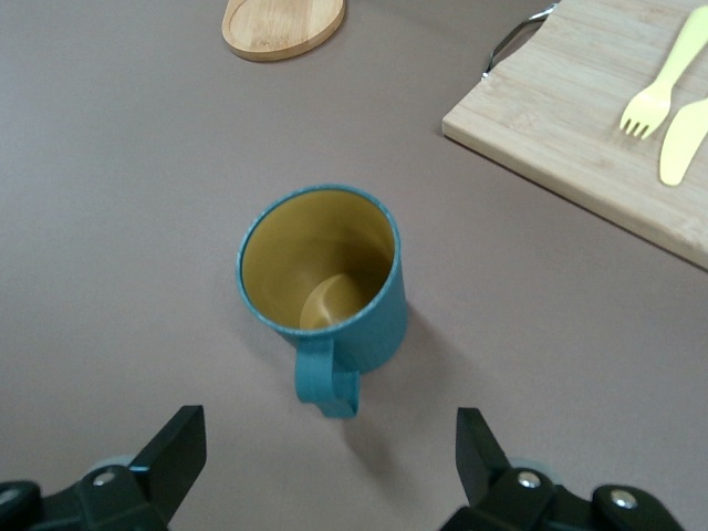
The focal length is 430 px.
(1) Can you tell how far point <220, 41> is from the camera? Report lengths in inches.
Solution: That's 18.7 inches.
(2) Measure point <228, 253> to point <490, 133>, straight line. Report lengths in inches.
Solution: Close to 8.8 inches.
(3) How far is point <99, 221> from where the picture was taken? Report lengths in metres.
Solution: Approximately 0.376 metres.
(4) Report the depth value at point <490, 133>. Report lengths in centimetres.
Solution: It's 32.8 centimetres away.
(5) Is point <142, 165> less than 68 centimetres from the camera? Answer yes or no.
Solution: Yes.
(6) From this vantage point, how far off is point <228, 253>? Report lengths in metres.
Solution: Roughly 0.337 metres from the viewpoint.
